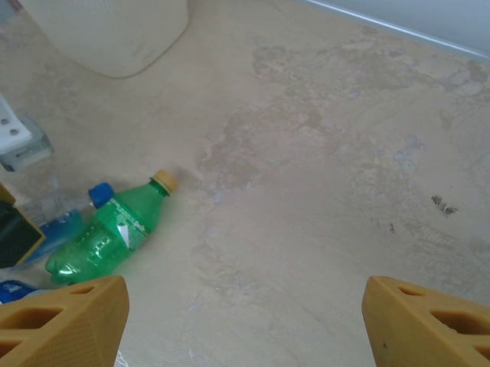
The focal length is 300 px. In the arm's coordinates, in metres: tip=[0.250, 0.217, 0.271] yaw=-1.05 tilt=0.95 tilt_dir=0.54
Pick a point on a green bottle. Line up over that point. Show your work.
Green bottle: pixel (118, 228)
Going straight down, the gripper lands at: (253, 324)
Error right in the picture: about -0.139 m
Error up in the picture: about 0.088 m
Picture right, in the arm's axes = (cos(yaw), sin(yaw)) = (cos(-1.05), sin(-1.05)) = (0.498, -0.867)
Picture up, in the arm's axes = (-sin(yaw), cos(yaw)) = (0.867, 0.498)
Move = error right * picture right + error up * picture up = -0.139 * (0.498, -0.867) + 0.088 * (0.867, 0.498) = (0.007, 0.164) m
Goal = tip + move = (0.250, 0.217) + (0.007, 0.164) = (0.257, 0.381) m
Distance to move = sqrt(0.007^2 + 0.164^2) = 0.164 m
Lined up before moving (within 0.02 m)? 0.164 >= 0.02, so no
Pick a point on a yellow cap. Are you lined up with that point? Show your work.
Yellow cap: pixel (162, 177)
Going straight down, the gripper lands at: (253, 324)
Error right in the picture: about -0.104 m
Error up in the picture: about 0.154 m
Picture right, in the arm's axes = (cos(yaw), sin(yaw)) = (cos(-1.05), sin(-1.05)) = (0.498, -0.867)
Picture up, in the arm's axes = (-sin(yaw), cos(yaw)) = (0.867, 0.498)
Move = error right * picture right + error up * picture up = -0.104 * (0.498, -0.867) + 0.154 * (0.867, 0.498) = (0.082, 0.167) m
Goal = tip + move = (0.250, 0.217) + (0.082, 0.167) = (0.332, 0.384) m
Distance to move = sqrt(0.082^2 + 0.167^2) = 0.186 m
Lined up (within 0.02 m)? 0.186 >= 0.02, so no
